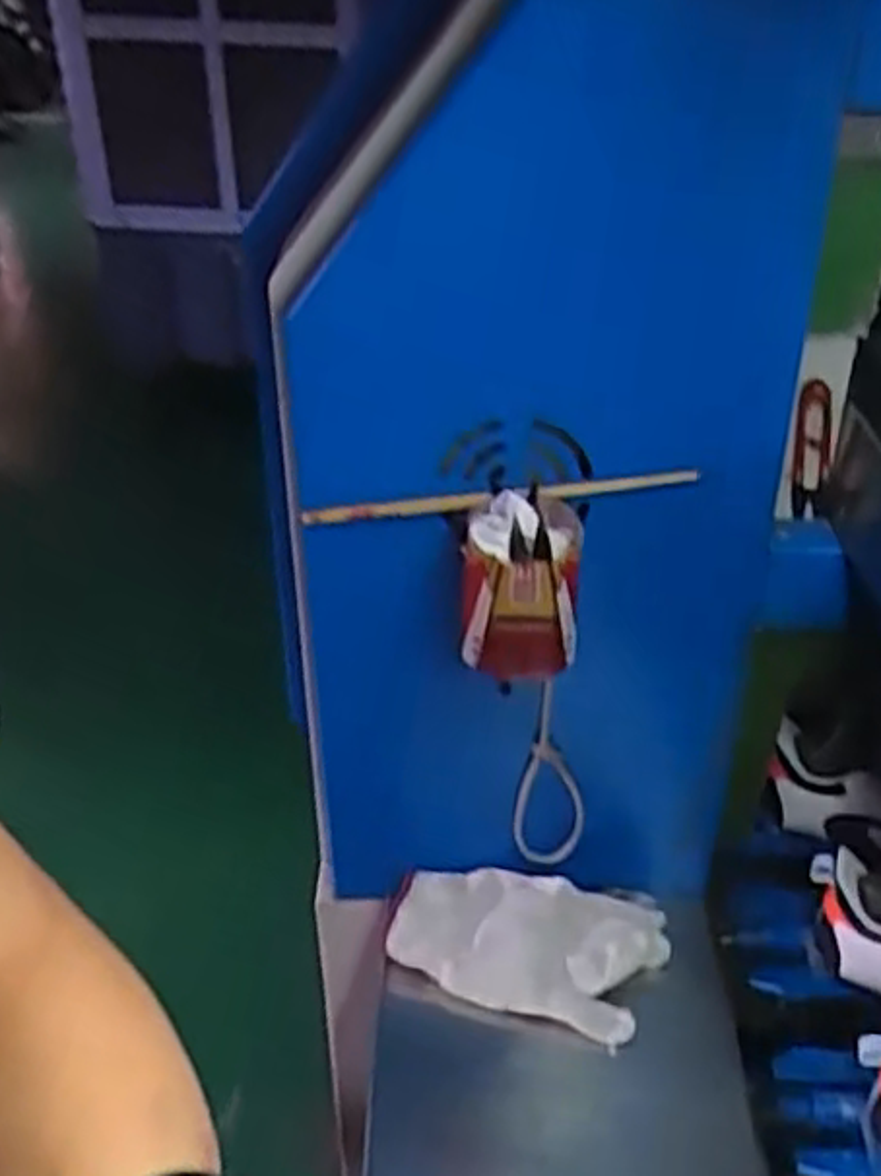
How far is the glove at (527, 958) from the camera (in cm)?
77.7
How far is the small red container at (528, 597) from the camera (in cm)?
64.6
